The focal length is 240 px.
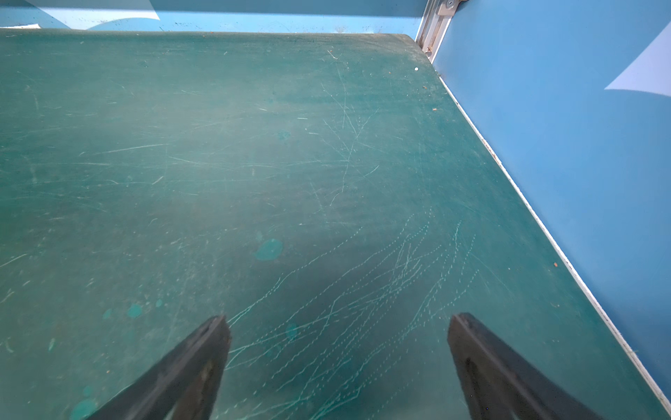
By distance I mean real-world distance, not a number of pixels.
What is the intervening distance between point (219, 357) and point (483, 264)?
0.198m

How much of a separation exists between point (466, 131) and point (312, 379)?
287mm

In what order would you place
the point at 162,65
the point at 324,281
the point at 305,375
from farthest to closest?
the point at 162,65 → the point at 324,281 → the point at 305,375

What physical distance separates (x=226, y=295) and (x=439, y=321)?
0.149 m

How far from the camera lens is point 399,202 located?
0.707 feet

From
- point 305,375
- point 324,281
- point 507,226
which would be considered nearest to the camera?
point 305,375

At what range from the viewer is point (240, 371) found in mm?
139

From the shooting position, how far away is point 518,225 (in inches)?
8.60

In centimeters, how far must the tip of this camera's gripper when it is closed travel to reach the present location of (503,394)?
5.1

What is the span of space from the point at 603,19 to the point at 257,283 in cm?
36.1

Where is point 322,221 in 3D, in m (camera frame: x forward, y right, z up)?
(0.195, -0.010, -0.014)

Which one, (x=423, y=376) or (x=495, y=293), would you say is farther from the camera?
(x=495, y=293)

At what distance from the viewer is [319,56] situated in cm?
33.2

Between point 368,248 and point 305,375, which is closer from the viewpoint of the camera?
point 305,375

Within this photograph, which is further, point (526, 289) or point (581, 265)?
point (581, 265)

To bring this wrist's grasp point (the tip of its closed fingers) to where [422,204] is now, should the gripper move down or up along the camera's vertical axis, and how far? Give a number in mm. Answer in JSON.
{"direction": "up", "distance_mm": 50}

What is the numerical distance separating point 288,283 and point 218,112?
7.31 inches

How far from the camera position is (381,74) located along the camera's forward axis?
0.328 metres

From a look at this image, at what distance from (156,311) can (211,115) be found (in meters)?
0.177

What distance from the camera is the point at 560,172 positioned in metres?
0.250

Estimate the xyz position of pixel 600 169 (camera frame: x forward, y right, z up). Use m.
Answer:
(0.220, 0.250, 0.030)

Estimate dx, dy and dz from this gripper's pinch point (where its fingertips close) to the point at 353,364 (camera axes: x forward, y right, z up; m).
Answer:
(0.053, 0.007, -0.043)

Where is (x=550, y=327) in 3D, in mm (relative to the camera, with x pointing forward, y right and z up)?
(173, 160, -85)

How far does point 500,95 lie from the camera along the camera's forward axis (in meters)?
0.304

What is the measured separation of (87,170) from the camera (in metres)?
0.193

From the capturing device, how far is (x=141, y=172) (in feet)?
0.652

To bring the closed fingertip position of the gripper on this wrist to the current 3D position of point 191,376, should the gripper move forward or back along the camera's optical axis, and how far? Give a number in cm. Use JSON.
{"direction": "back", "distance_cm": 3.1}
